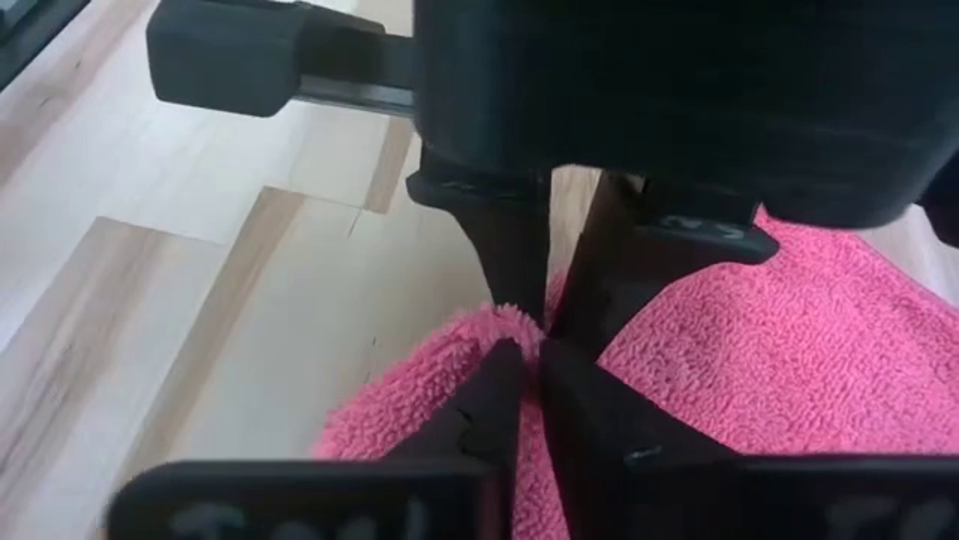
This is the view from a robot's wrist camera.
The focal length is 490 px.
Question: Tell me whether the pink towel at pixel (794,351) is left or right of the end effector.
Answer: Right.

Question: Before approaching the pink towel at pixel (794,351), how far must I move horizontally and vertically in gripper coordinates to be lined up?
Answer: It's 0.102 metres right and 0.033 metres down.

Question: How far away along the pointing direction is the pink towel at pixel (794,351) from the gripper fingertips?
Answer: 0.059 metres along the approach axis.

